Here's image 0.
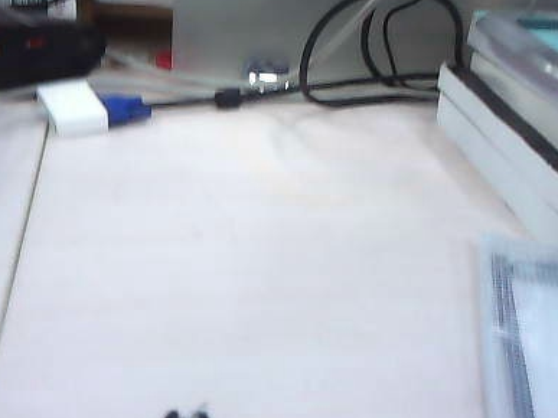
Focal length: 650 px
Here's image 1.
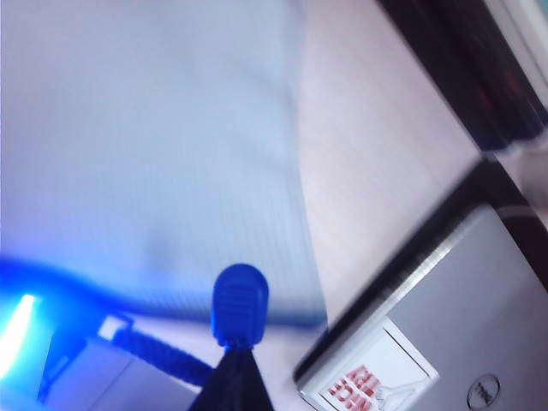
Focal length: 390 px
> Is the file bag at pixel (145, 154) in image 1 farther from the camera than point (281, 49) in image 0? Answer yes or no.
no
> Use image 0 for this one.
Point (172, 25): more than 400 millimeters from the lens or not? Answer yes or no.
yes
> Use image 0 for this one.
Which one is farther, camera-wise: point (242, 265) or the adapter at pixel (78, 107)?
adapter at pixel (78, 107)
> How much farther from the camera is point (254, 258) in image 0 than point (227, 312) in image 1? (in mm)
276
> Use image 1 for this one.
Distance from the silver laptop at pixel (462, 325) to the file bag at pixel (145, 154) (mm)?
304
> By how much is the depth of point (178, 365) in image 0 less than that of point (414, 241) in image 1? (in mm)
46
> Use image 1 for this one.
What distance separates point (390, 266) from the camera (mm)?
343
